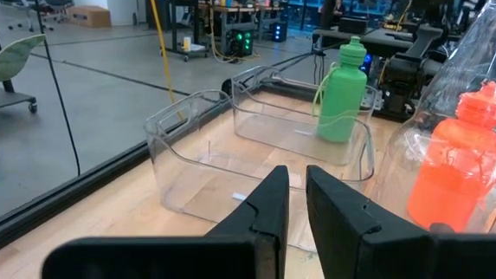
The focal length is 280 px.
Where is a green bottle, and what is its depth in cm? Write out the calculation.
Position in the image: (343, 87)
Opposite edges: (326, 140), (358, 37)
Apparent size = sqrt((358 - 326)**2 + (140 - 37)**2) = 108 px
Actual size ~ 19.6 cm
Distance = focal length * actual size / apparent size = 280 * 19.6 / 108 = 50.8 cm
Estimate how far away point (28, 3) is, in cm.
470.2
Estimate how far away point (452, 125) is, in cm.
19.0
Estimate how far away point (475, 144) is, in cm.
18.5
